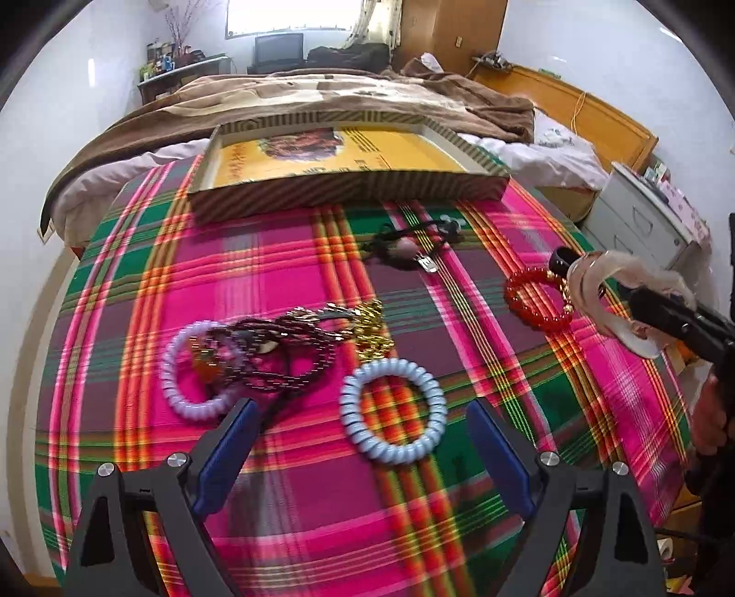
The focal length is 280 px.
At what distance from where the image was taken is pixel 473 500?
0.367 ft

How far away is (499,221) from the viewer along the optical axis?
10.07 inches

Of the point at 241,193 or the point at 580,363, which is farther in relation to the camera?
the point at 241,193

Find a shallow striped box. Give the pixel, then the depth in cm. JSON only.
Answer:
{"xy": [344, 196], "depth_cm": 23.1}

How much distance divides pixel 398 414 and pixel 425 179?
20.9 centimetres

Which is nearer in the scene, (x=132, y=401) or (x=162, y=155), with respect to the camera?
(x=132, y=401)

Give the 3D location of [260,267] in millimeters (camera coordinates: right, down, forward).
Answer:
(-72, -38, 185)

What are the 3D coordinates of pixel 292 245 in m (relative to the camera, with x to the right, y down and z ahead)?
(-0.053, -0.057, 0.201)

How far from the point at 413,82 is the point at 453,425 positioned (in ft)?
6.114

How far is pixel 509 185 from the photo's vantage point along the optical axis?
1.056ft

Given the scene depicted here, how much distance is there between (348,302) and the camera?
17.5cm

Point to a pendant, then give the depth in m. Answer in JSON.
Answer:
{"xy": [409, 247], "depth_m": 0.195}

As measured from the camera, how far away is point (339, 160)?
0.285m

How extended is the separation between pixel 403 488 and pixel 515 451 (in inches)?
2.49

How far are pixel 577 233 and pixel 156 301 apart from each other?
0.459m

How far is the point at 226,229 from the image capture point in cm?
20.7

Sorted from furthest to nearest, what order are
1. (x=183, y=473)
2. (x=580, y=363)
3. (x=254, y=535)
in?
(x=580, y=363) > (x=254, y=535) > (x=183, y=473)

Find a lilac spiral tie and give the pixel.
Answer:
(198, 368)

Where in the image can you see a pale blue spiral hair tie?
(392,408)

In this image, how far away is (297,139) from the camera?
32.5 cm

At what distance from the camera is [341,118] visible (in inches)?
13.78
